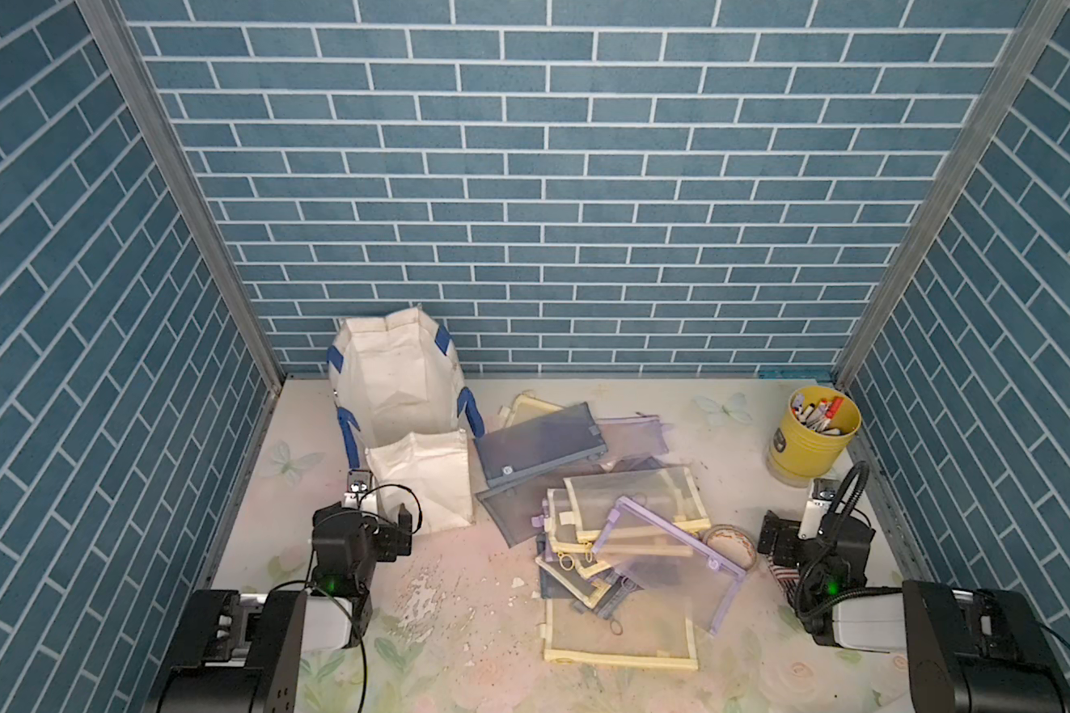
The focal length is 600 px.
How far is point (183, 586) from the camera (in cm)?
95.0
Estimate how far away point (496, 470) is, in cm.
107.3
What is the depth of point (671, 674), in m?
0.86
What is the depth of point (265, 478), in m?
1.08
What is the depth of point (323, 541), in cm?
71.3
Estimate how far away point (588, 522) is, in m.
0.94
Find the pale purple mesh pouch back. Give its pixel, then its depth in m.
(645, 433), 1.126 m
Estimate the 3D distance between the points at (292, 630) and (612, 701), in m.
0.51
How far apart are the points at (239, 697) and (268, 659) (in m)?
0.03
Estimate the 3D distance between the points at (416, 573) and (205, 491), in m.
0.40
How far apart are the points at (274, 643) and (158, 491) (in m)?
0.55
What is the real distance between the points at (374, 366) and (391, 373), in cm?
3.9
